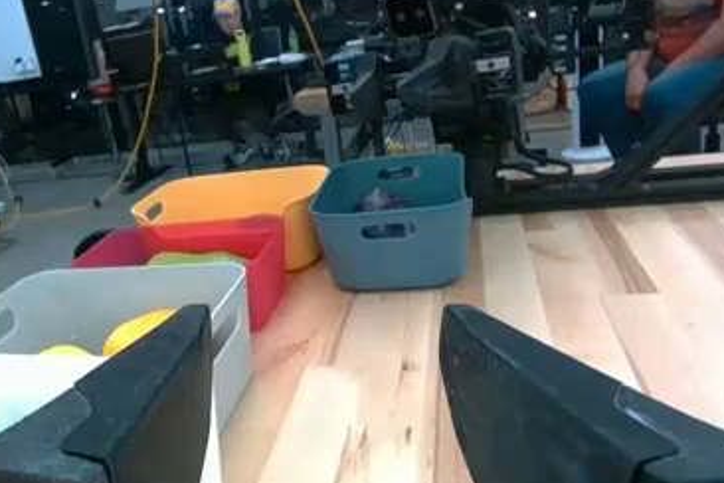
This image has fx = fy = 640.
### State whether the teal basket at x=396, y=220 appears left or right of the gripper.
(A) left (B) right
(B) right

### remaining end effector advance to the teal basket at x=396, y=220?
(A) 41.7 cm (B) 83.9 cm (C) 10.3 cm (D) 20.8 cm
(A) 41.7 cm

